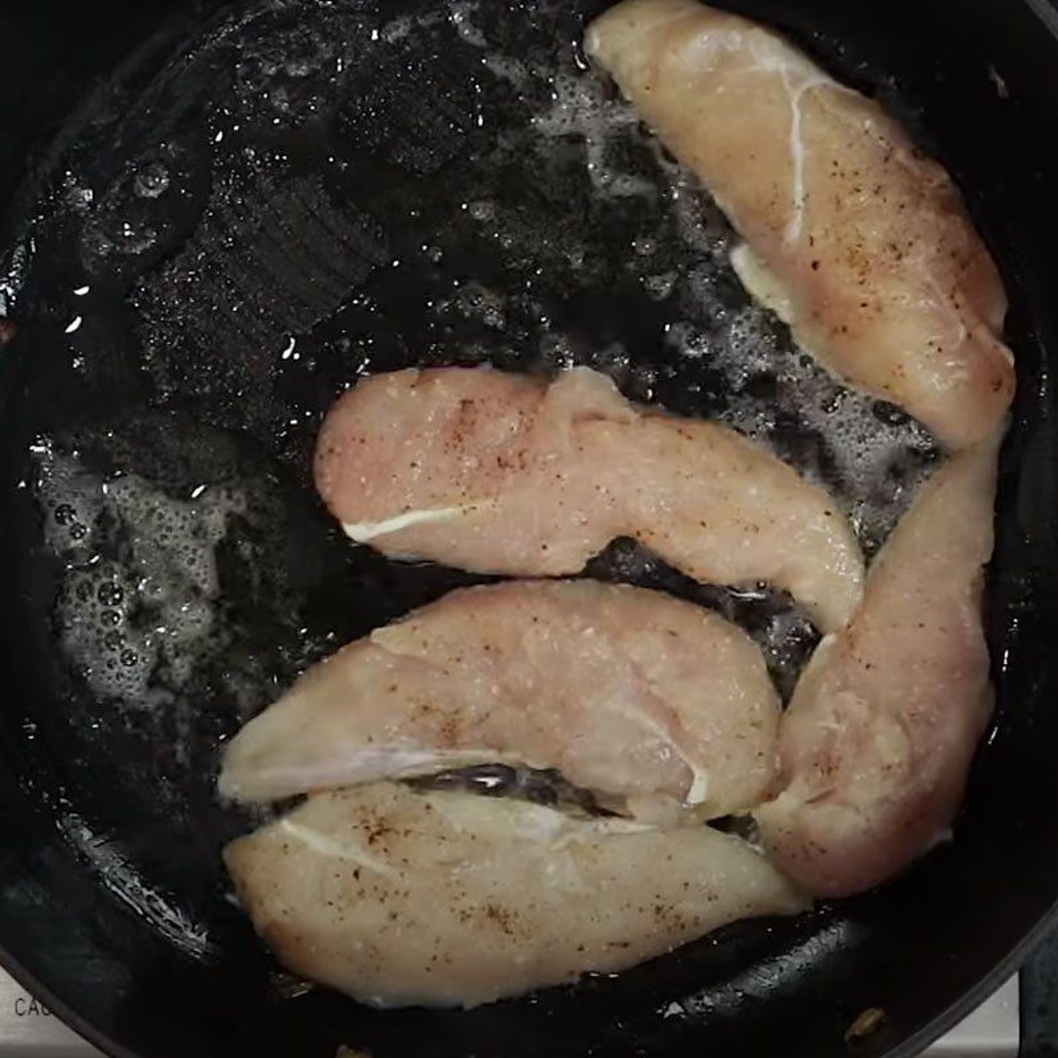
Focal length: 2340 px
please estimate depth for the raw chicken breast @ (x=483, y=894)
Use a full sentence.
Looking through the camera, the raw chicken breast @ (x=483, y=894) is about 0.584 meters away.
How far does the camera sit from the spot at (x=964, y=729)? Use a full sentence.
Seen from the camera, the spot at (x=964, y=729) lies at a depth of 0.588 meters.
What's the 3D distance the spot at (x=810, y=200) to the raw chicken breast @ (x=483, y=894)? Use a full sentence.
distance from the spot at (x=810, y=200) to the raw chicken breast @ (x=483, y=894) is roughly 0.192 meters
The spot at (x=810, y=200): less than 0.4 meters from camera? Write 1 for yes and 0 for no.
0
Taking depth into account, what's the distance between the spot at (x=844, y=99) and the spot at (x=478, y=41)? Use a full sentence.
distance from the spot at (x=844, y=99) to the spot at (x=478, y=41) is roughly 0.097 meters
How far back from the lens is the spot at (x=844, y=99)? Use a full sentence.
The z-distance from the camera to the spot at (x=844, y=99) is 0.594 meters.
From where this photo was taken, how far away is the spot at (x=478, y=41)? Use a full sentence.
The distance between the lens and the spot at (x=478, y=41) is 0.615 meters.
